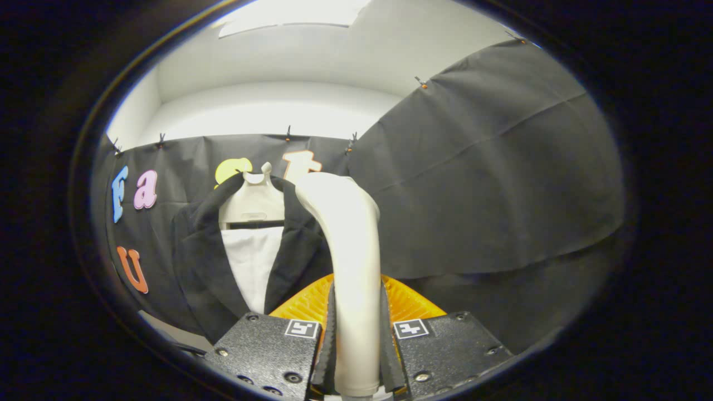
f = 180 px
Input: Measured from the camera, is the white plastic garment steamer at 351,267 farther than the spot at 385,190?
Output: nope
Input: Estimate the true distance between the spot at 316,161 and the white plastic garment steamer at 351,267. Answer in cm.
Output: About 95.6 centimeters, straight-line.
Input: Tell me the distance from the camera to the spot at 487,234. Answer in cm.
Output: Roughly 34.2 centimeters.
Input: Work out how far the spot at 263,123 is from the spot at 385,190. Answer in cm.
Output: My estimate is 85.8 centimeters.
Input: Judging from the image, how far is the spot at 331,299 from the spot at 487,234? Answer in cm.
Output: Close to 40.0 centimeters.
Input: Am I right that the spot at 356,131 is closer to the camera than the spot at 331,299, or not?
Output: nope
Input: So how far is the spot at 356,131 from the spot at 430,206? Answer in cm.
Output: They're about 93.0 centimeters apart.
